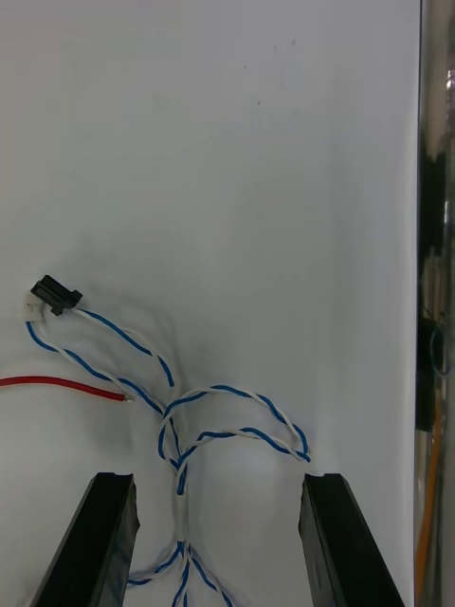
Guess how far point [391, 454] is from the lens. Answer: About 4.5 inches
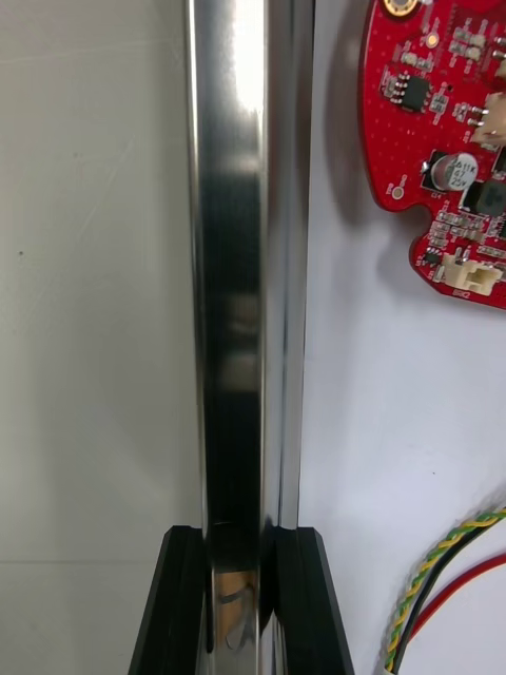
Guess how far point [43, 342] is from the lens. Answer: About 4.0 inches
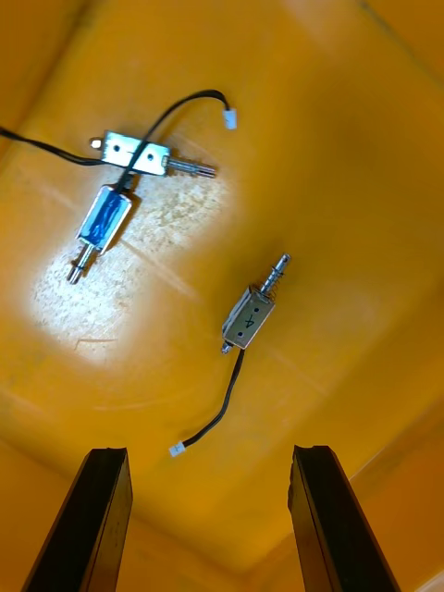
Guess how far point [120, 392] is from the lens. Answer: About 8.4 inches
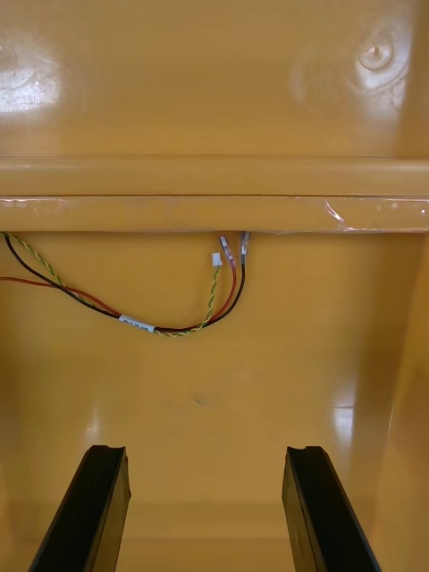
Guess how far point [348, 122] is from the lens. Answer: About 8.1 inches
